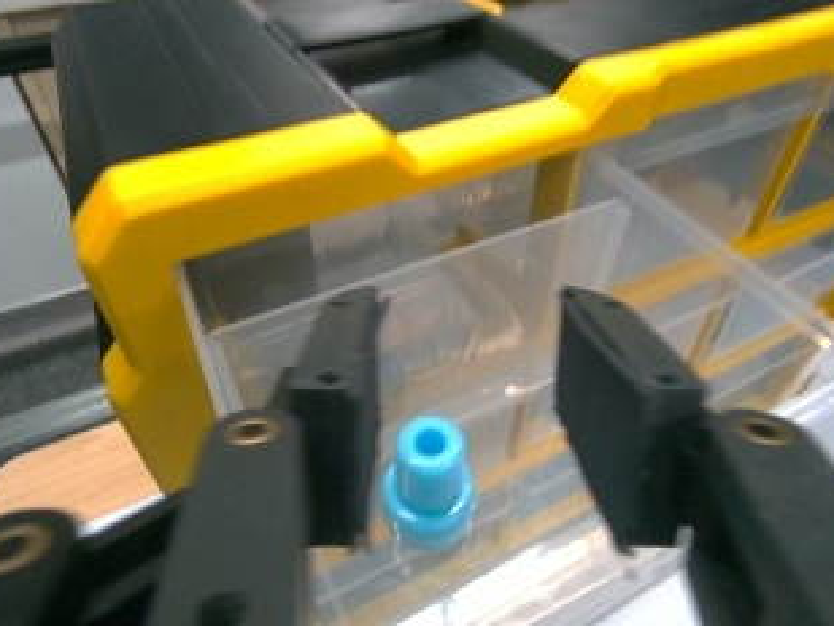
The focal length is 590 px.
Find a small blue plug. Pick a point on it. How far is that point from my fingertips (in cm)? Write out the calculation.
Where the fingertips would meet: pixel (457, 341), depth ≈ 11.4 cm
Small blue plug: pixel (430, 484), depth ≈ 14.3 cm
Ahead = object depth − fingertip depth = 14.3 − 11.4 = 2.9 cm
Right of the fingertips ≈ -0.4 cm
Down from the fingertips ≈ 3.7 cm
Total distance = √(ahead² + right² + down²) = √(2.9² + (-0.4)² + 3.7²) = 4.7 cm
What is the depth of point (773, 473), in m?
0.06
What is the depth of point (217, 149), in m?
0.13
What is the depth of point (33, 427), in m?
1.22
